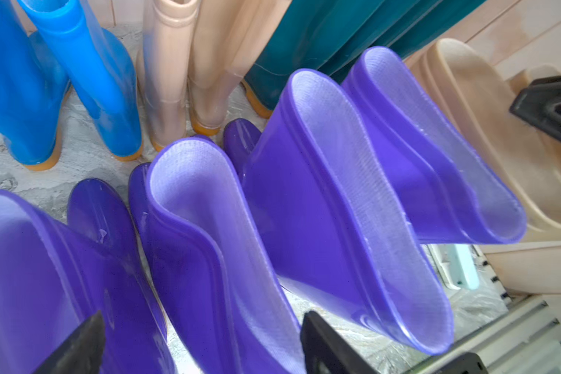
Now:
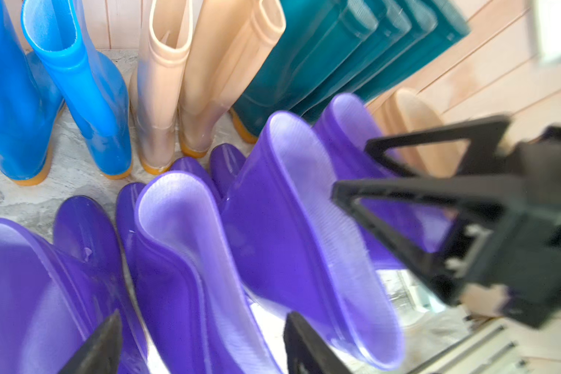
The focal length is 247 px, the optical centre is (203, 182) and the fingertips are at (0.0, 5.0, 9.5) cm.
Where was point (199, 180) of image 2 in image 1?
[216, 148]
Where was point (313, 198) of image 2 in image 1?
[343, 166]
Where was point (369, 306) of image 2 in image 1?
[410, 284]
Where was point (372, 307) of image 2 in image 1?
[414, 285]
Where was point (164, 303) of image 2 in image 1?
[183, 284]
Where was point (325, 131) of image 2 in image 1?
[354, 91]
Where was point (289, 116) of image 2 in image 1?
[313, 73]
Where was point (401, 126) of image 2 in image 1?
[444, 80]
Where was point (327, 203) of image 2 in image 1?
[359, 171]
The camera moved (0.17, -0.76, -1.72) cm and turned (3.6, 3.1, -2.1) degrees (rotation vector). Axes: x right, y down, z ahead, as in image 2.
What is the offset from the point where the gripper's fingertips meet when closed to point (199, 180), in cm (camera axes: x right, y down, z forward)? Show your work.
In image 1: (216, 148)
Lens distortion: small, but non-square pixels can throw off triangulation
Depth ≈ 14.6 cm
Right of the camera = (x - centre x) × depth / focal length = (199 - 203) × 14.6 / 247 = -0.2 cm
Down from the camera = (y - centre y) × depth / focal length = (180 - 182) × 14.6 / 247 = -0.1 cm
Offset = (right, down, depth) - fingertips = (-0.2, -0.1, 14.6) - (0.0, 5.0, 9.5) = (-0.2, -5.1, 5.1) cm
Between the fingers? no
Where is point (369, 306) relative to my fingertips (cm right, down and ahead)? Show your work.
In image 1: (410, 284)
Lens distortion: small
Corrected for the turn = (410, 284) rotated by (-3.6, -3.1, 2.1) degrees = (390, 305)
Shift in x = 390 - 369 = 21 px
Pixels from centre = 390 - 203 = 187 px
Depth = (focal length × move right - pixels from centre × move ahead) / shift = (247 × 0.17 - 187 × (-1.72)) / 21 = (41.99 - (-321.64)) / 21 = 363.63 / 21 = 17.3 cm
Right of the camera ≈ 11.7 cm
Down from the camera ≈ 8.1 cm
Offset = (right, down, depth) - fingertips = (11.7, 8.1, 17.3) - (0.0, 5.0, 9.5) = (11.7, 3.1, 7.8) cm
Between the fingers? no
